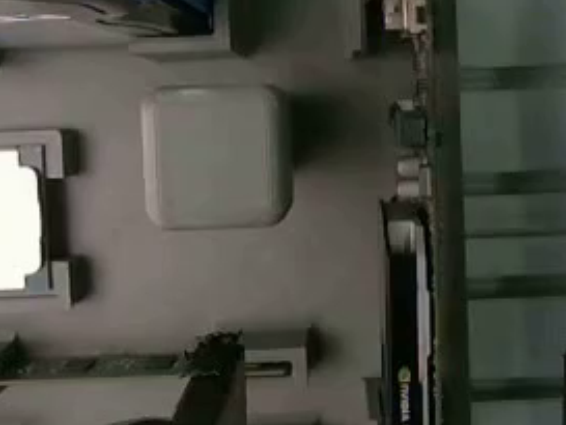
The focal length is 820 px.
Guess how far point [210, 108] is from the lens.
Approximately 16 centimeters
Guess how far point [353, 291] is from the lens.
Approximately 31 centimeters
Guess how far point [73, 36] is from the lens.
Approximately 26 centimeters
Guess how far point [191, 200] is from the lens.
Approximately 17 centimeters
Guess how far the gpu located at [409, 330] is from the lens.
Approximately 23 centimeters
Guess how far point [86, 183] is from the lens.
Approximately 31 centimeters
